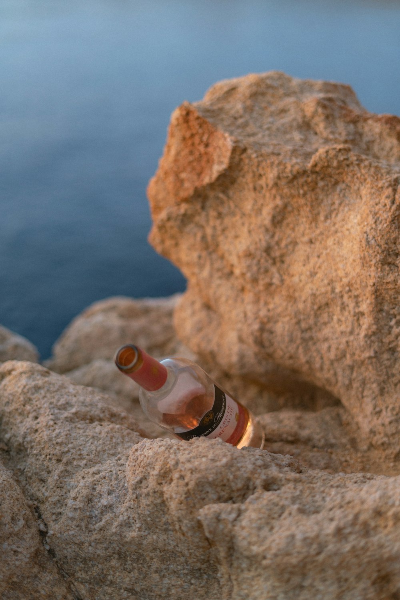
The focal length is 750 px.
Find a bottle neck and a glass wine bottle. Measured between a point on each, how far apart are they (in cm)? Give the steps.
Bottle neck: pixel (141, 367), depth ≈ 90.1 cm
Glass wine bottle: pixel (188, 399), depth ≈ 98.4 cm
Difference in the image plane ≈ 7.4 cm
Depth difference = 98.4 − 90.1 = 8.3 cm
Distance = √(difference in the image plane² + depth difference²) = √(7.4² + 8.3²) = 11.1 cm
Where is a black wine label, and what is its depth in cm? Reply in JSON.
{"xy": [208, 418], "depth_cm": 95.6}
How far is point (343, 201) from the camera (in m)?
1.03
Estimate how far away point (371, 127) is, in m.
1.10
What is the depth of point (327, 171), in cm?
103.9
